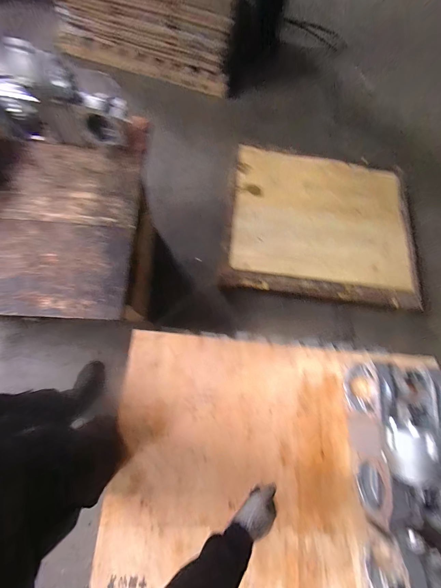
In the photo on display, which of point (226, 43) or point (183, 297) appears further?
point (226, 43)

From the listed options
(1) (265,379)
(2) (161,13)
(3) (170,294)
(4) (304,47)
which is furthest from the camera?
(4) (304,47)

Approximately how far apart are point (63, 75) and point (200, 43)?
147.1 cm

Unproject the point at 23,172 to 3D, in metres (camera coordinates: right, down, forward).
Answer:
(-0.793, -0.489, 1.006)

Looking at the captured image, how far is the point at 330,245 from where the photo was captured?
151.0 centimetres

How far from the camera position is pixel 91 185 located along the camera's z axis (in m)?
1.042

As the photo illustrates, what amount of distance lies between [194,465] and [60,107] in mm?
1368

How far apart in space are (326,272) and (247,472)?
1.075 metres

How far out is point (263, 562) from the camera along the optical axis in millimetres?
743

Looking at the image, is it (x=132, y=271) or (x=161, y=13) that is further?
(x=161, y=13)

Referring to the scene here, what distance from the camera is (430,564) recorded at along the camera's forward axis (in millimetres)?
662

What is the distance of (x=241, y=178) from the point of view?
5.219 feet

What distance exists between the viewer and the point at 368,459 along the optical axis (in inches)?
31.74

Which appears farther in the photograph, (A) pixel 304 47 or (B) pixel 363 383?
(A) pixel 304 47

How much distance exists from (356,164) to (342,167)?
99mm

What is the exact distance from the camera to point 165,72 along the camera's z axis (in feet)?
6.600

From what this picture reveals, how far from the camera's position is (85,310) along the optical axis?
2.816 feet

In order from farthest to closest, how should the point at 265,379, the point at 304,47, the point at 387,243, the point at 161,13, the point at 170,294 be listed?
the point at 304,47 > the point at 161,13 > the point at 387,243 > the point at 170,294 > the point at 265,379

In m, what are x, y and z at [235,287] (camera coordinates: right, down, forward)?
(0.083, -0.039, 1.396)

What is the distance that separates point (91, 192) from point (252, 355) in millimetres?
916

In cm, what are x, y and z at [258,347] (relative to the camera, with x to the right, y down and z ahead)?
(13.8, 19.3, 90.6)

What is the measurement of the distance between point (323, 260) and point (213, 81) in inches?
64.40

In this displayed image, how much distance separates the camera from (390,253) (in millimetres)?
1464
